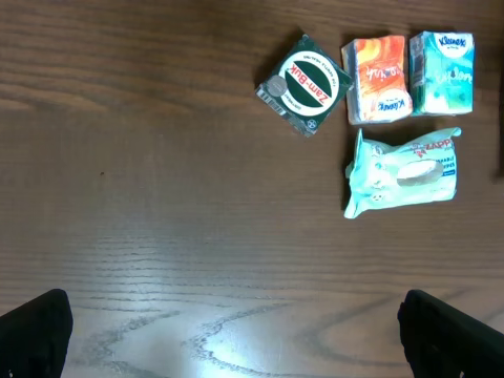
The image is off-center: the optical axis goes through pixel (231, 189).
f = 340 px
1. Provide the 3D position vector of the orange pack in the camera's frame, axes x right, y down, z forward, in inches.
(4.9, -4.6, 11.7)
